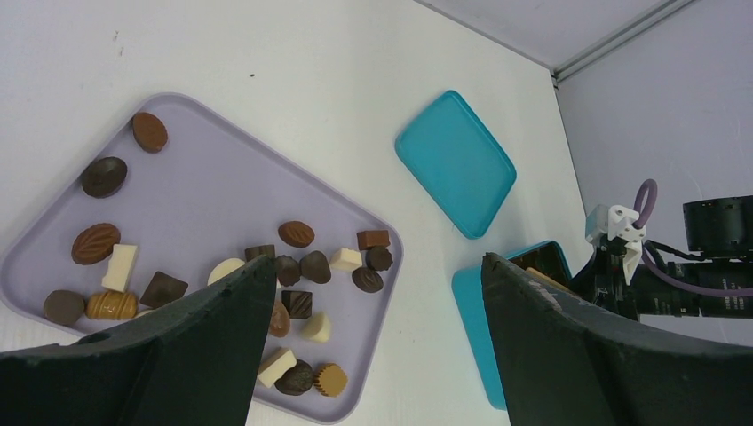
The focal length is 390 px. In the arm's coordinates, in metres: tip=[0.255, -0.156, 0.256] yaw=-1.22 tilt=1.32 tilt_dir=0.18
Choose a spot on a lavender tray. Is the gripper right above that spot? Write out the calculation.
Lavender tray: at (205, 200)
Where the gripper would land: (228, 322)
Error right in the image: about -0.036 m
Error up in the image: about 0.107 m
Image right, in the arm's axes = (cos(yaw), sin(yaw)) = (cos(-1.22), sin(-1.22)) = (0.344, -0.939)
Image up, in the arm's axes = (-sin(yaw), cos(yaw)) = (0.939, 0.344)
Move = error right * image right + error up * image up = -0.036 * (0.344, -0.939) + 0.107 * (0.939, 0.344) = (0.088, 0.071) m
Goal = tip + move = (0.255, -0.156) + (0.088, 0.071) = (0.343, -0.085) m
Distance to move = sqrt(0.088^2 + 0.071^2) = 0.113 m
Lined up (within 0.02 m)? 0.113 >= 0.02, so no
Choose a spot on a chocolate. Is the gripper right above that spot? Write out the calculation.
Chocolate: at (103, 177)
Where the gripper would land: (228, 322)
Error right in the image: about -0.114 m
Error up in the image: about 0.100 m
Image right, in the arm's axes = (cos(yaw), sin(yaw)) = (cos(-1.22), sin(-1.22)) = (0.344, -0.939)
Image up, in the arm's axes = (-sin(yaw), cos(yaw)) = (0.939, 0.344)
Move = error right * image right + error up * image up = -0.114 * (0.344, -0.939) + 0.100 * (0.939, 0.344) = (0.055, 0.141) m
Goal = tip + move = (0.255, -0.156) + (0.055, 0.141) = (0.310, -0.015) m
Distance to move = sqrt(0.055^2 + 0.141^2) = 0.151 m
Lined up (within 0.02 m)? 0.151 >= 0.02, so no
